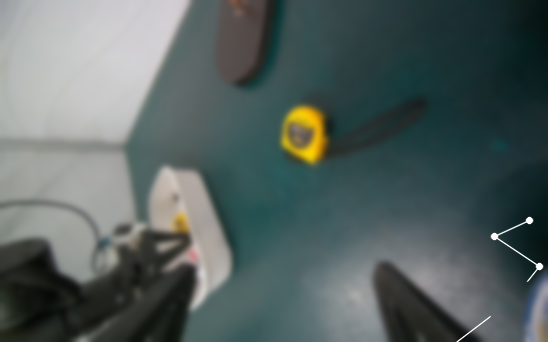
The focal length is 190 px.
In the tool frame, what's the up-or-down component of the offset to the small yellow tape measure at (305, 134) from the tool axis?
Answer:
Up: 0.018 metres.
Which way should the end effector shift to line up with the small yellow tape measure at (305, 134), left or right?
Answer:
Right.
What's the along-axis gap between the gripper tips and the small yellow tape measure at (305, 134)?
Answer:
0.158 metres.
